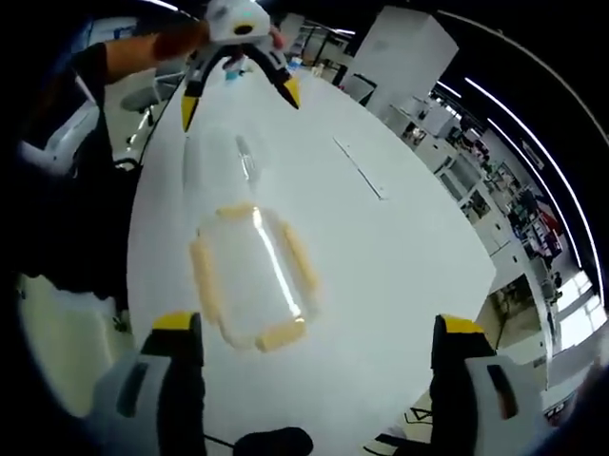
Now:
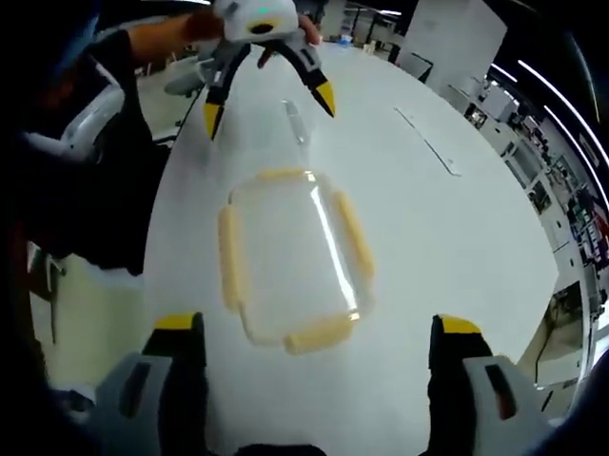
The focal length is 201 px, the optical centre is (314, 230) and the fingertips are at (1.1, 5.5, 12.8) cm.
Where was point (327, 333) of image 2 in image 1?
[285, 334]
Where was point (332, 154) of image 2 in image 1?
[277, 190]
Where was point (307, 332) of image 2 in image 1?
[272, 334]
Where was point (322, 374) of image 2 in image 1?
[288, 366]
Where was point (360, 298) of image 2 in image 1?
[306, 306]
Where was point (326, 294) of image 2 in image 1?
[280, 303]
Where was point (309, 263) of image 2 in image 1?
[264, 281]
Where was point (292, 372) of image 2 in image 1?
[266, 366]
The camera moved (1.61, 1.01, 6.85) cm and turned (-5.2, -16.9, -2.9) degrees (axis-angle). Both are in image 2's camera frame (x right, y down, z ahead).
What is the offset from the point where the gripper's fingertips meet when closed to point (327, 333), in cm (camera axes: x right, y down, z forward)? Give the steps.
In image 1: (285, 334)
Lens distortion: too large to triangulate
Estimated depth ≈ 18.5 cm
Right of the camera ≈ 1.2 cm
Down from the camera ≈ 10.4 cm
Offset = (right, down, depth) - fingertips = (1.2, 10.4, 18.5) - (1.1, 5.5, 12.8) = (0.1, 4.9, 5.7) cm
Between the fingers? no
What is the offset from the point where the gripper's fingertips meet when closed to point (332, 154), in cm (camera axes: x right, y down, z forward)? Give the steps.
In image 1: (277, 190)
Lens distortion: too large to triangulate
Estimated depth ≈ 31.8 cm
Right of the camera ≈ 2.9 cm
Down from the camera ≈ -12.8 cm
Offset = (right, down, depth) - fingertips = (2.9, -12.8, 31.8) - (1.1, 5.5, 12.8) = (1.8, -18.3, 19.0) cm
Between the fingers? no
